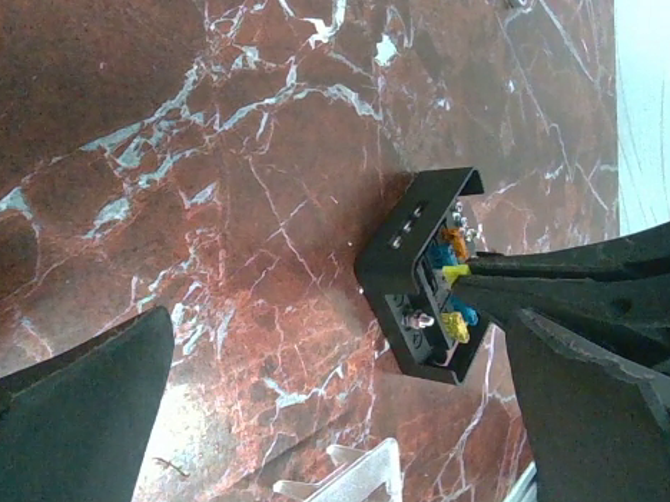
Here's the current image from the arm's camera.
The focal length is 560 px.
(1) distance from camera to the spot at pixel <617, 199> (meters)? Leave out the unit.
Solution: 0.696
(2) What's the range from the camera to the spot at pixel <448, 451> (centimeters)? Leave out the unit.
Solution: 35.1
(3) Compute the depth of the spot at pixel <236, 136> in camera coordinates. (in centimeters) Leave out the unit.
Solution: 20.8
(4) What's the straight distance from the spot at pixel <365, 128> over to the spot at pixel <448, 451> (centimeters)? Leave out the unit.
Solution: 21.0
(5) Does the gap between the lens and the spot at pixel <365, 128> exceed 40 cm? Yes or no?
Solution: no
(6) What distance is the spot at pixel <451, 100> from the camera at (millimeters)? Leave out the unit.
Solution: 340
